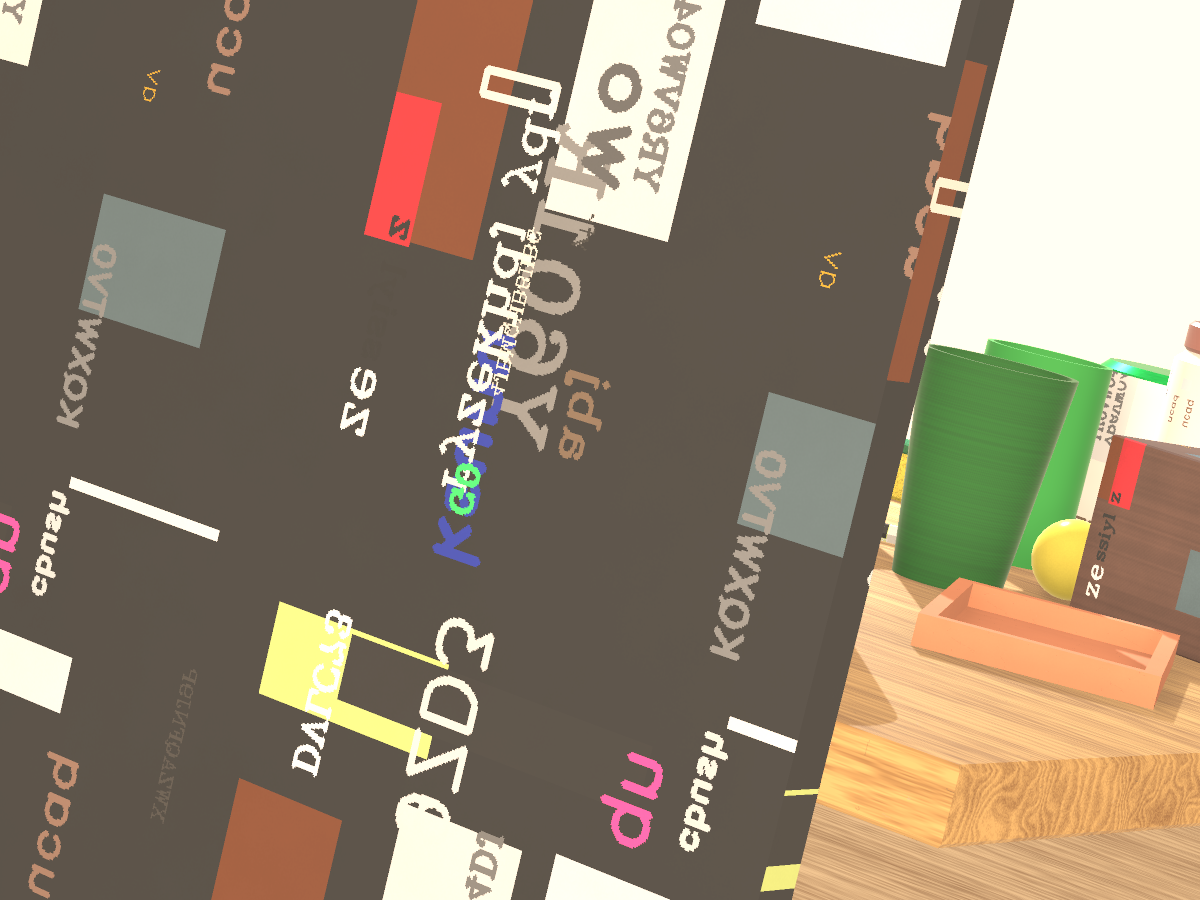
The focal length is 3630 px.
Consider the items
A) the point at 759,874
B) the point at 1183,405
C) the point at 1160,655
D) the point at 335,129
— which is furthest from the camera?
the point at 1183,405

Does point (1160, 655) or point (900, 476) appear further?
point (900, 476)

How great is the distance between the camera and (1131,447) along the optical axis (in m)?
1.699

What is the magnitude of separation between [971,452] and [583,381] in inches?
21.09

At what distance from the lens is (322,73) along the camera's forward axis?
1.255m

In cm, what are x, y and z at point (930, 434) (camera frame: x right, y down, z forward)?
(15.5, -0.7, 170.0)

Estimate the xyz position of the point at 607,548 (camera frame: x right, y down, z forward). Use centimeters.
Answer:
(0.2, 3.2, 117.6)

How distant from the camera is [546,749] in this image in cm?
118.6

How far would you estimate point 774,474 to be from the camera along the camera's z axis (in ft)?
3.741

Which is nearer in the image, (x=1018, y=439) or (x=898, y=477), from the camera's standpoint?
(x=1018, y=439)

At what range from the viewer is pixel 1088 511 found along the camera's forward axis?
75.93 inches

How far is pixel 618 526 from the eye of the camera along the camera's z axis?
1.174 m

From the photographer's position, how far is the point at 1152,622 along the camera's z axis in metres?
1.679

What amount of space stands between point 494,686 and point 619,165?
17.7 cm

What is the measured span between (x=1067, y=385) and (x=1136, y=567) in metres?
0.091

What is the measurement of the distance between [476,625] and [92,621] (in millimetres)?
173

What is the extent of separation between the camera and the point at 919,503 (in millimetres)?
1706

